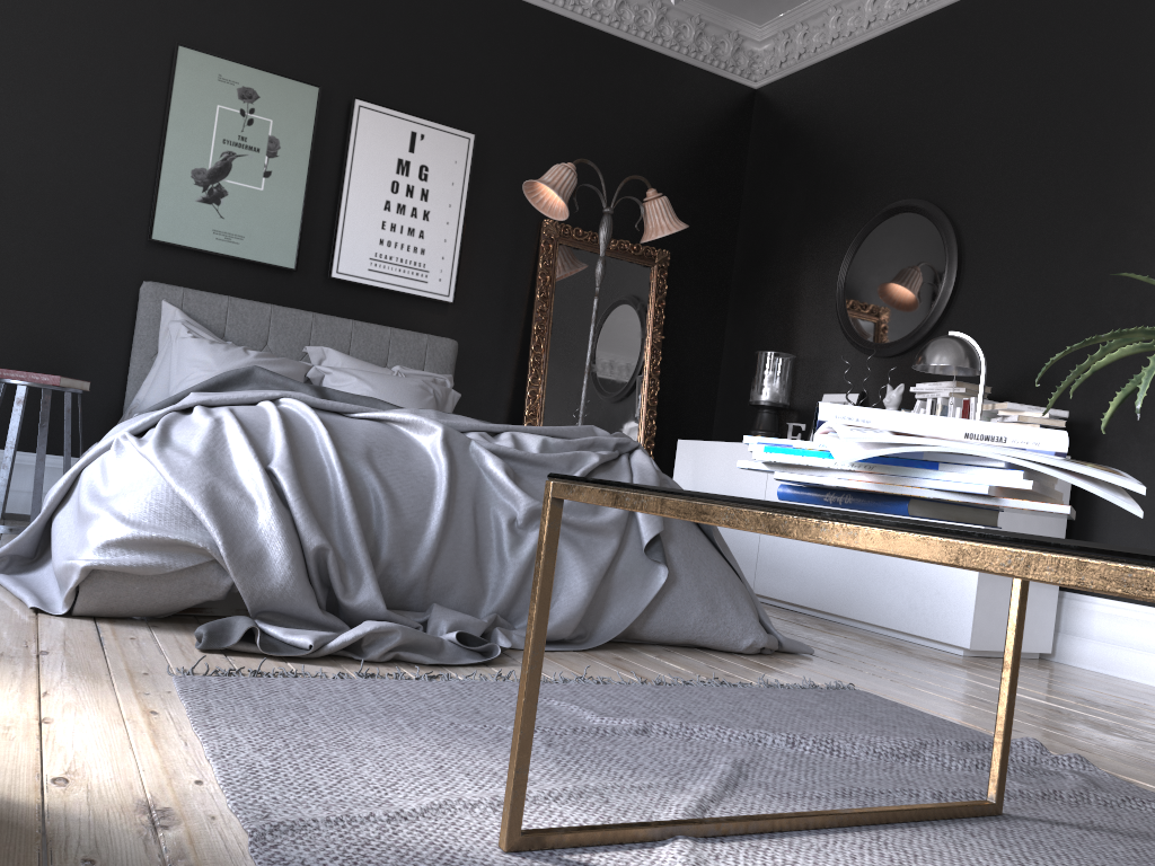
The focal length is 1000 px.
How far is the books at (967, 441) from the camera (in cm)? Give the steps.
Opposite edges: (824, 424), (1145, 487)
True size: about 39.7 cm
Apparent size = sqrt((1145 - 824)^2 + (487 - 424)^2) = 327 px
Depth = focal length * true size / apparent size = 1000 * 39.7 / 327 = 121.4 cm
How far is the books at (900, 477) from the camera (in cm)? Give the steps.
Opposite edges: (738, 462), (1061, 497)
True size: about 40.6 cm
Apparent size = sqrt((1061 - 738)^2 + (497 - 462)^2) = 325 px
Depth = focal length * true size / apparent size = 1000 * 40.6 / 325 = 124.9 cm
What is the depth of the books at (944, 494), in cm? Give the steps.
Opposite edges: (777, 473), (1075, 513)
True size: about 37.0 cm
Apparent size = sqrt((1075 - 777)^2 + (513 - 473)^2) = 301 px
Depth = focal length * true size / apparent size = 1000 * 37.0 / 301 = 122.9 cm
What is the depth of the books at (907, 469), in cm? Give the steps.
Opposite edges: (748, 449), (1022, 475)
True size: about 35.1 cm
Apparent size = sqrt((1022 - 748)^2 + (475 - 449)^2) = 275 px
Depth = focal length * true size / apparent size = 1000 * 35.1 / 275 = 127.6 cm
